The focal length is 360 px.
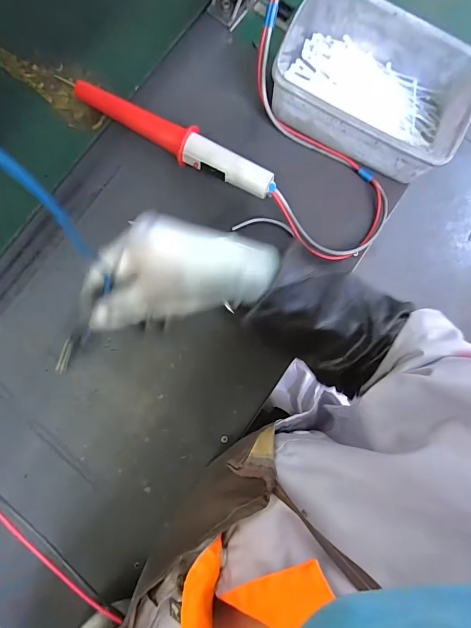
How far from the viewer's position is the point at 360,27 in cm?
45.6

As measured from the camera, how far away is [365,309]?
31.4 centimetres

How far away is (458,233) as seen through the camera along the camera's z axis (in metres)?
1.279

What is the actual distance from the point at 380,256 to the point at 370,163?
43.77 inches

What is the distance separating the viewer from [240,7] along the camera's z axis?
473 mm

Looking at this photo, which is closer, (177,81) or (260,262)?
(260,262)

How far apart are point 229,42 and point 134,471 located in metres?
0.535

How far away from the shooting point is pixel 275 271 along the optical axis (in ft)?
0.881

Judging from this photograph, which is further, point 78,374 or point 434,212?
point 434,212

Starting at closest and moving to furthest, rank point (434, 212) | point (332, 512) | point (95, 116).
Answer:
point (332, 512), point (95, 116), point (434, 212)

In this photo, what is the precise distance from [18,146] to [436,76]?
0.525 m

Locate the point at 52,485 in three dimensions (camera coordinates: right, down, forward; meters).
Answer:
(-0.199, 0.187, 0.386)

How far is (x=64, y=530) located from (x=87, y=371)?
0.168 metres

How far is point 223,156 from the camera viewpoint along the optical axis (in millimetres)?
419

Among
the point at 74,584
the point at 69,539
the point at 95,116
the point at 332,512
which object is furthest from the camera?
the point at 95,116

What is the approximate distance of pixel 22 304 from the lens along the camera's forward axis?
0.414 m

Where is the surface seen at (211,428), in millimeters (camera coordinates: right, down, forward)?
(-27, 133, 413)

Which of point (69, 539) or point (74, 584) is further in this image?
point (69, 539)

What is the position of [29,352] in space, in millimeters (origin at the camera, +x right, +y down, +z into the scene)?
(-230, 44, 405)

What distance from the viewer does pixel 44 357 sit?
0.402 meters

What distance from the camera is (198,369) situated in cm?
42.2

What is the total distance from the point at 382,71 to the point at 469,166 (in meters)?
0.974

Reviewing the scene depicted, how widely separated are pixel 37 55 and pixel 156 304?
1.331 feet
